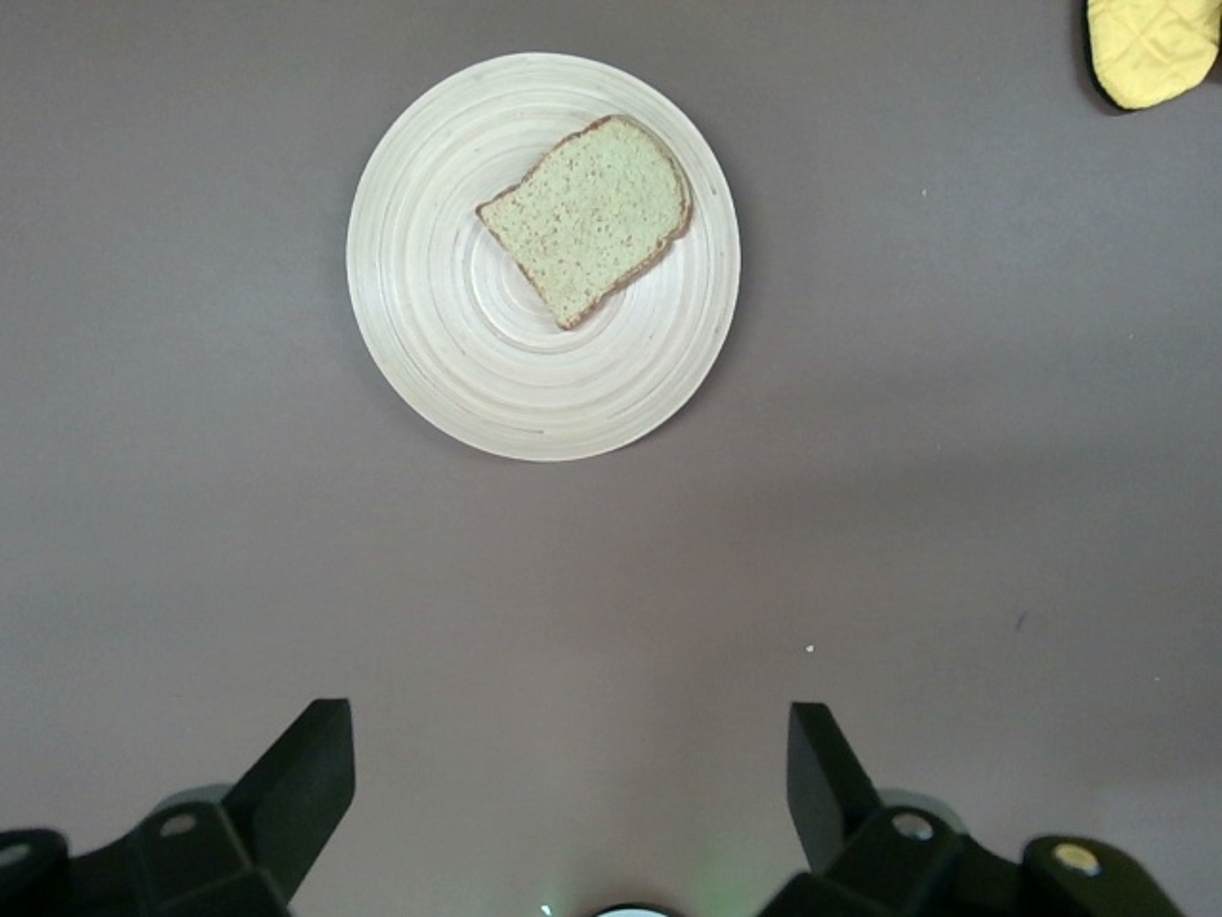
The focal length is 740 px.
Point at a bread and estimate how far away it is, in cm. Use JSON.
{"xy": [600, 209], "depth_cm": 55.6}
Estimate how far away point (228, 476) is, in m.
0.636
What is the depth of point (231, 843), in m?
0.101
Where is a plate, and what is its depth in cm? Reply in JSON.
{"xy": [455, 325], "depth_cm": 59.6}
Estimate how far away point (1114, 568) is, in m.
0.644
